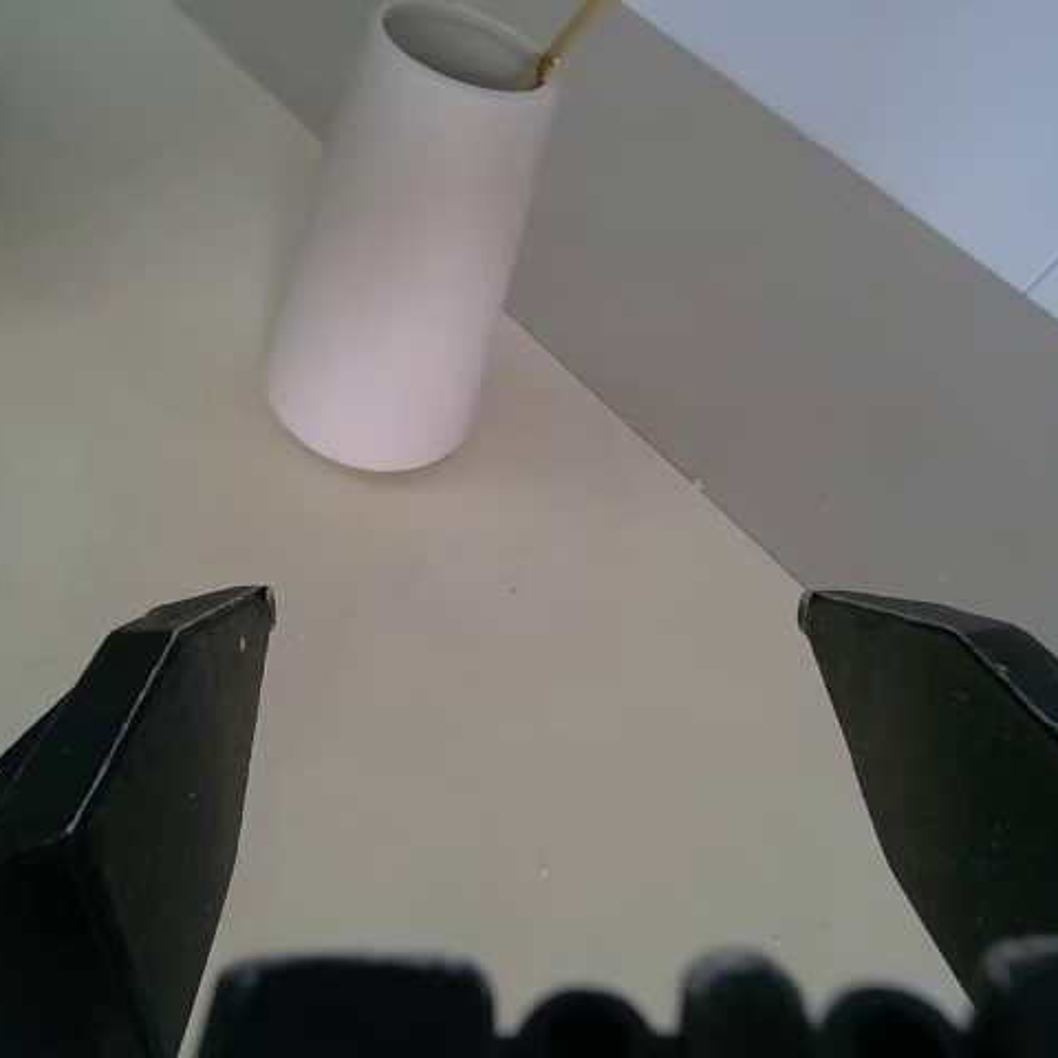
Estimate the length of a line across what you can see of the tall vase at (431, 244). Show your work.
Real size ≈ 6.7 cm
Endpoints: (313, 211), (512, 267)
Size in pixels = sqrt((512 - 313)^2 + (267 - 211)^2) = 207 px
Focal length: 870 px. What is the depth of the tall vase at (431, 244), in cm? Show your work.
Depth = focal length * real size / size in pixels = 870 * 6.7 / 207 = 28.2 cm
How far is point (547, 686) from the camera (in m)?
0.303
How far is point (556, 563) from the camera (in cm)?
34.3
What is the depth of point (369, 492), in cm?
33.3
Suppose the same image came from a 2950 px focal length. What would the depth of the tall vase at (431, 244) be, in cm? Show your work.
Depth = focal length * real size / size in pixels = 2950 * 6.7 / 207 = 95.5 cm
